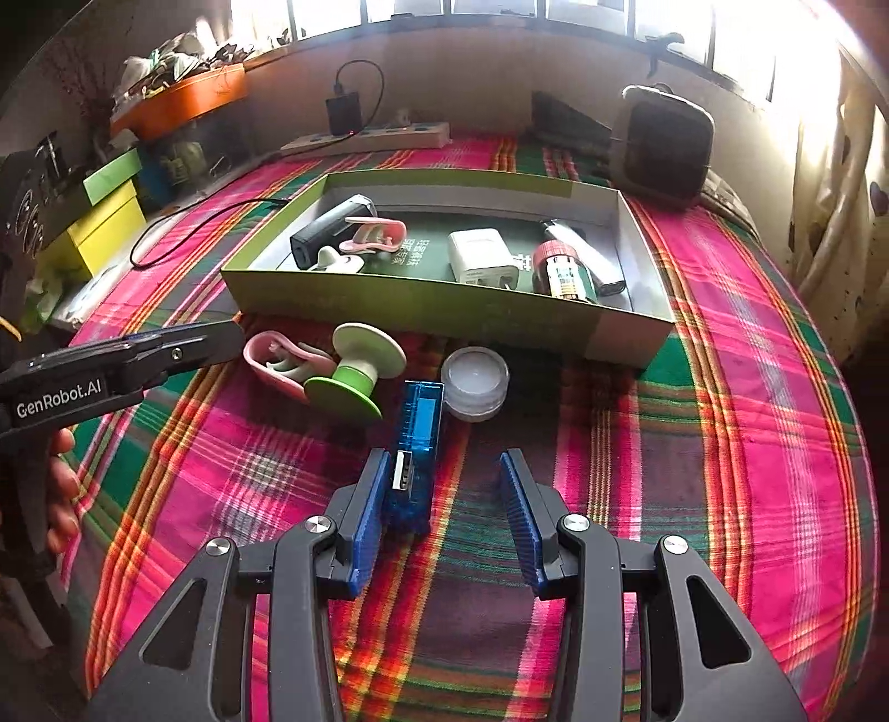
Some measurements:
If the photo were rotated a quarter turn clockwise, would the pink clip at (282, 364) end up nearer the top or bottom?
Top

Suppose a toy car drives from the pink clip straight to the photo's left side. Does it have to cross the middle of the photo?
No

